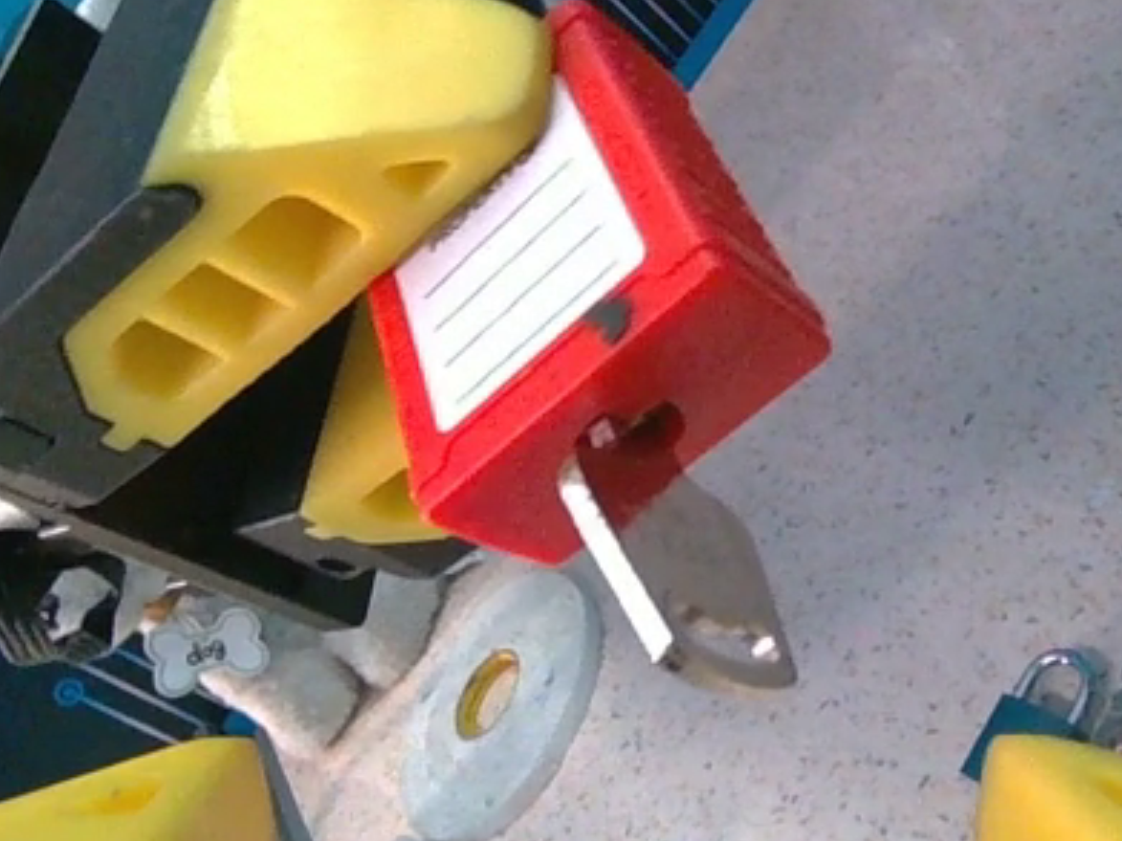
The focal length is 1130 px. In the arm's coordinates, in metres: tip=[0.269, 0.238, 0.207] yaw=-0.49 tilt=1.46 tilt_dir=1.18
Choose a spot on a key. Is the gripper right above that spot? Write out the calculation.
Key: at (695, 589)
Going straight down, the gripper lands: below the image
Offset right in the image ≈ 0.014 m
Offset up in the image ≈ 0.010 m
Image right, in the arm's axes = (cos(yaw), sin(yaw)) = (cos(-0.49), sin(-0.49)) = (0.882, -0.471)
Image up, in the arm's axes = (-sin(yaw), cos(yaw)) = (0.471, 0.882)
Move = offset right × image right + offset up × image up = 0.014 × (0.882, -0.471) + 0.010 × (0.471, 0.882) = (0.017, 0.002) m
New position = tip + move = (0.269, 0.238) + (0.017, 0.002) = (0.286, 0.240) m
Distance to move = √(0.017² + 0.002²) = 0.017 m
Lined up (within 0.02 m)? 0.017 < 0.02, so yes
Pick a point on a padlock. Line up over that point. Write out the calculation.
Padlock: at (604, 297)
Going straight down, the gripper lands: below the image
Offset right in the image ≈ 0.022 m
Offset up in the image ≈ 0.027 m
Image right, in the arm's axes = (cos(yaw), sin(yaw)) = (cos(-0.49), sin(-0.49)) = (0.882, -0.471)
Image up, in the arm's axes = (-sin(yaw), cos(yaw)) = (0.471, 0.882)
Move = offset right × image right + offset up × image up = 0.022 × (0.882, -0.471) + 0.027 × (0.471, 0.882) = (0.032, 0.013) m
New position = tip + move = (0.269, 0.238) + (0.032, 0.013) = (0.301, 0.251) m
Distance to move = √(0.032² + 0.013²) = 0.035 m
Lined up to begin with (within 0.02 m)? 0.035 ≥ 0.02, so no
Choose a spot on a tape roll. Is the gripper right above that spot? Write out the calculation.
Tape roll: at (489, 698)
Going straight down, the gripper lands: below the image
Offset right in the image ≈ -0.263 m
Offset up in the image ≈ 0.272 m
Image right, in the arm's axes = (cos(yaw), sin(yaw)) = (cos(-0.49), sin(-0.49)) = (0.882, -0.471)
Image up, in the arm's axes = (-sin(yaw), cos(yaw)) = (0.471, 0.882)
Move = offset right × image right + offset up × image up = -0.263 × (0.882, -0.471) + 0.272 × (0.471, 0.882) = (-0.104, 0.364) m
New position = tip + move = (0.269, 0.238) + (-0.104, 0.364) = (0.165, 0.602) m
Distance to move = √((-0.104)² + 0.364²) = 0.379 m
Lined up (within 0.02 m)? 0.379 ≥ 0.02, so no
